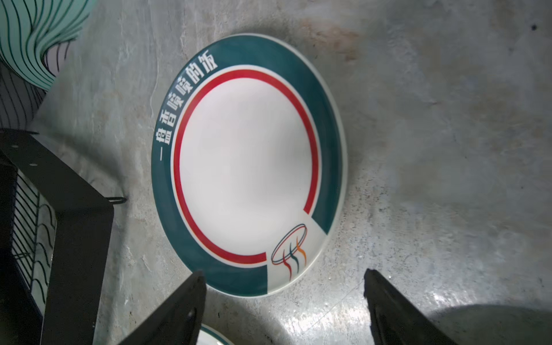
- Find which of pixel 434,288 and pixel 109,189 lies farther from the camera.
- Pixel 109,189.
- Looking at this photo, is pixel 376,228 farther from the camera than pixel 290,138?
- No.
- How far does pixel 488,39 lie from the point of view of this shot? Measure in cm.
- 11.5 cm.
- What's the z-distance of pixel 94,297 from the camera? Measure in cm.
- 25.9 cm.
- Work out how far pixel 92,303 is from the camera's viewpoint. Measure in cm.
- 25.9 cm.
